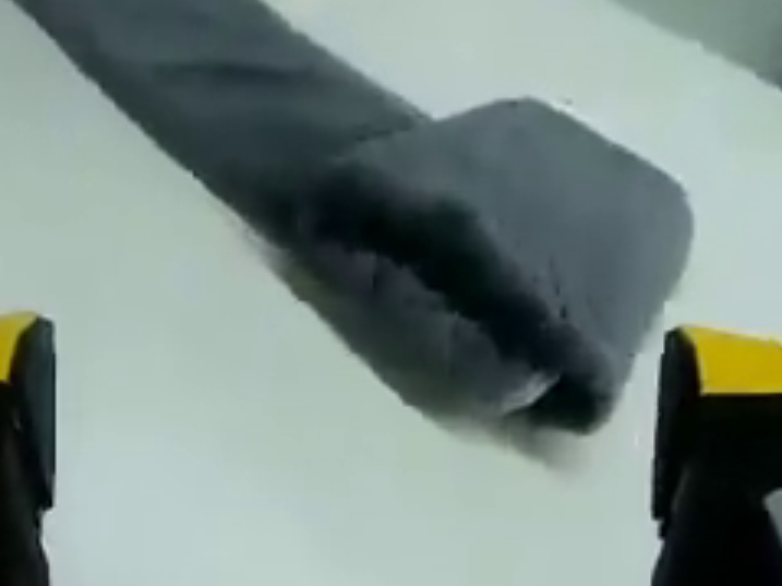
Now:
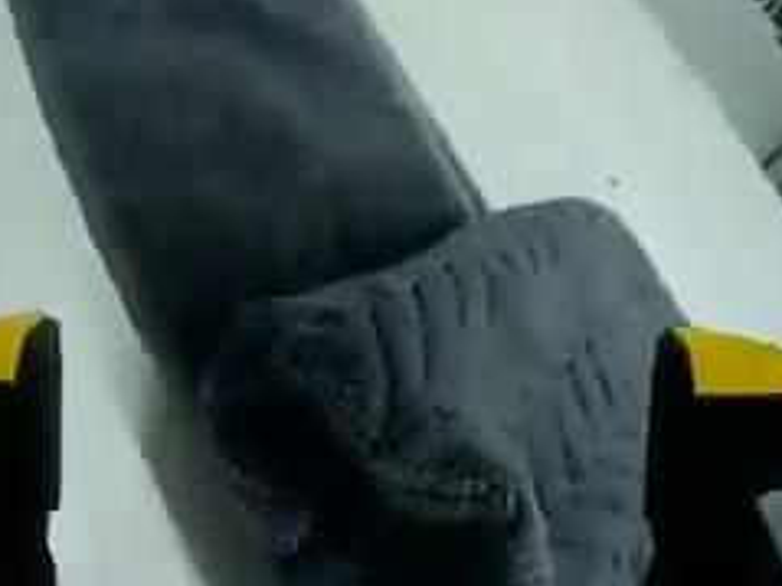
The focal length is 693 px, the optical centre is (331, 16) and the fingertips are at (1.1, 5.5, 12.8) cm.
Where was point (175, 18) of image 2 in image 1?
[218, 85]
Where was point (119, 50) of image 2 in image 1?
[192, 109]
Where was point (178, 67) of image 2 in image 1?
[230, 107]
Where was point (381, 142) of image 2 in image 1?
[370, 114]
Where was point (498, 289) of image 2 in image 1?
[452, 141]
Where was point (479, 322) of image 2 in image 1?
[438, 155]
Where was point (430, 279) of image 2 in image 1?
[400, 142]
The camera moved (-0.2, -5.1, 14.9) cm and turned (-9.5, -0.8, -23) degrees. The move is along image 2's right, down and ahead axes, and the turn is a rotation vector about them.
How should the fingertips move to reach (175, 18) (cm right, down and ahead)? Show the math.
Same point in image 1: (218, 85)
Lens distortion: small
Corrected for the turn = (218, 85) rotated by (9.5, 0.8, 23) degrees = (232, -75)
Shift in y = -75 − 18 = -93 px
Pixels from centre = -75 − 16 = -91 px
Depth = (focal length × move down − pixels from centre × move ahead) / shift = (693 × (-5.1) − (-91) × 14.9) / (-93) = (-3534.3 − (-1355.9)) / (-93) = -2178.4 / (-93) = 23.4 cm
Right of the camera ≈ -5.4 cm
Down from the camera ≈ 0.1 cm
Offset = (right, down, depth) − fingertips = (-5.4, 0.1, 23.4) − (1.1, 5.5, 12.8) = (-6.5, -5.4, 10.6) cm
Between the fingers? no
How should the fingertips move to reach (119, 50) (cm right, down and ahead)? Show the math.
Same point in image 1: (192, 109)
Lens distortion: small
Corrected for the turn = (192, 109) rotated by (9.5, 0.8, 23) degrees = (200, -63)
Shift in y = -63 − 50 = -113 px
Pixels from centre = -63 − 16 = -79 px
Depth = (focal length × move down − pixels from centre × move ahead) / shift = (693 × (-5.1) − (-79) × 14.9) / (-113) = (-3534.3 − (-1177.1)) / (-113) = -2357.2 / (-113) = 20.9 cm
Right of the camera ≈ -6.6 cm
Down from the camera ≈ 1.1 cm
Offset = (right, down, depth) − fingertips = (-6.6, 1.1, 20.9) − (1.1, 5.5, 12.8) = (-7.7, -4.4, 8.1) cm
Between the fingers? no
